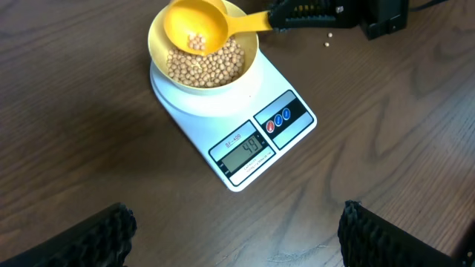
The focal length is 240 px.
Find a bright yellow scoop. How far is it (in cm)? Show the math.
Location: (194, 17)
Edge pixels: (164, 27), (271, 27)
Span in the image = 271 - 164 = 107 px
Actual span ≈ 10.7 cm
Distance = focal length × actual span / span in the image = 240 × 10.7 / 107 = 24.0 cm
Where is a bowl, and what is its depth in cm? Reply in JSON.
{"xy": [160, 44], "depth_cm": 26.9}
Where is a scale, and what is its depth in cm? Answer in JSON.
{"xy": [243, 124], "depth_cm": 30.2}
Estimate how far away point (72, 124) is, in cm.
29.8
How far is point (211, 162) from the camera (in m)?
0.28
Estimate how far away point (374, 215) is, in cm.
8.3
